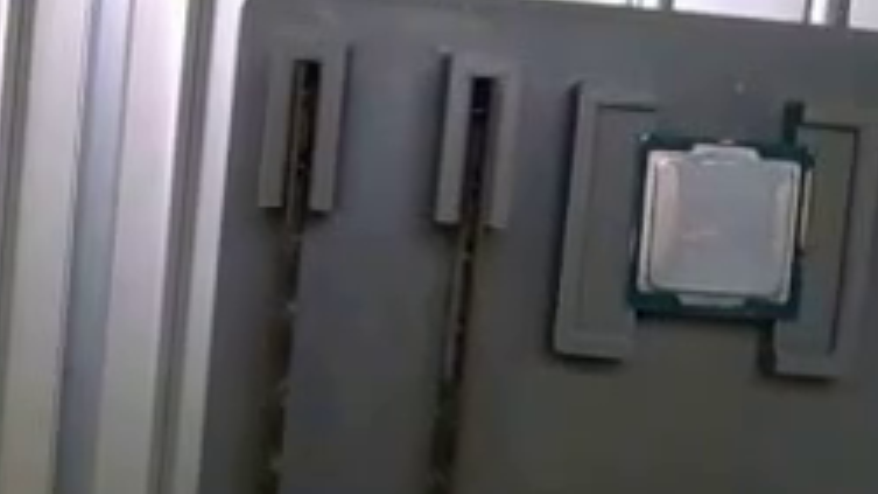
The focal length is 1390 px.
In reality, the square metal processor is 1.3 in wide.
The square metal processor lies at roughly 11.4 in from the camera.
